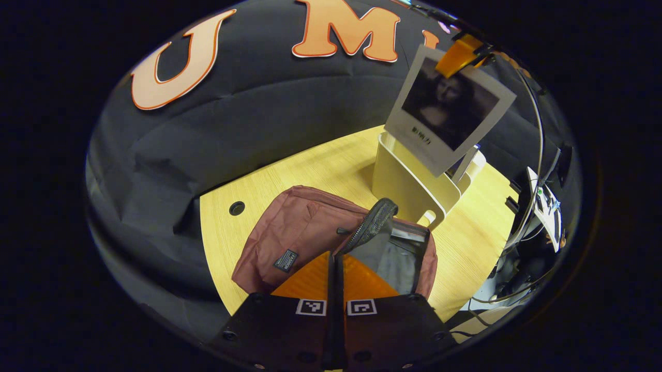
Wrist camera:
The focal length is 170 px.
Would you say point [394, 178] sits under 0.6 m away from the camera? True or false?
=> true
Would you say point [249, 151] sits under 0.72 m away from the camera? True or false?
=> true
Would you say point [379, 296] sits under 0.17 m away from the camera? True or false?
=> true
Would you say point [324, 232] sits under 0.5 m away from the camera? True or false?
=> true
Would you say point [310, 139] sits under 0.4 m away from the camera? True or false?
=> false
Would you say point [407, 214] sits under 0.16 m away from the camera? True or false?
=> false
